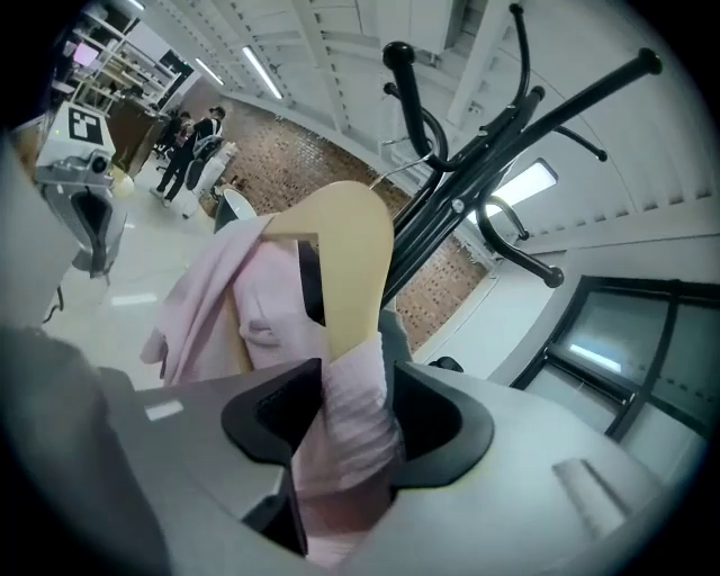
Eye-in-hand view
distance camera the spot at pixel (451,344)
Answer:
approx. 1.90 metres
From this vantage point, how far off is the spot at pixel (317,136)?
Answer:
approx. 2.42 metres
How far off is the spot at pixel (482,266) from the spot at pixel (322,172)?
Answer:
approx. 2.95 metres
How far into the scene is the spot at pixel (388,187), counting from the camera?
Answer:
approx. 2.34 metres
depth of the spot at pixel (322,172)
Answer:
approx. 2.46 metres
